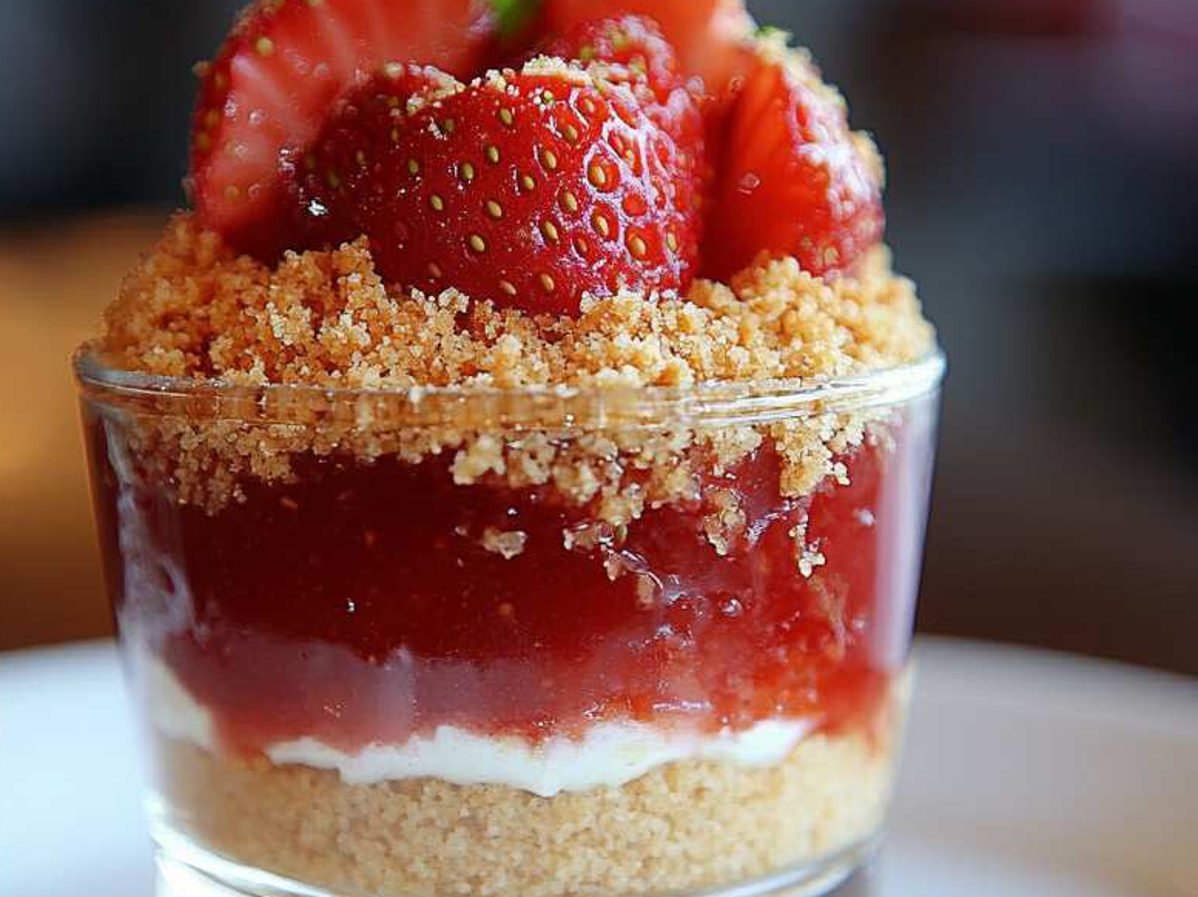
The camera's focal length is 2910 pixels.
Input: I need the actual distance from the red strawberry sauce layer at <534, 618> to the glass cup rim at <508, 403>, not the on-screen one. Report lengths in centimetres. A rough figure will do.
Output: 2 centimetres
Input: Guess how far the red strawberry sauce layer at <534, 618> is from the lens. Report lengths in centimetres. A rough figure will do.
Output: 23 centimetres
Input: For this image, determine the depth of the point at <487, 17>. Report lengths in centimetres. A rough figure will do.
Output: 26 centimetres
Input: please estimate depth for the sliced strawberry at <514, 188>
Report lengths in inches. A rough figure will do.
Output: 9 inches
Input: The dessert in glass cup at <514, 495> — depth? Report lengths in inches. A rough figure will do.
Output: 9 inches
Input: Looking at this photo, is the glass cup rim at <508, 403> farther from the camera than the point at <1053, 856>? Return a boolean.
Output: false
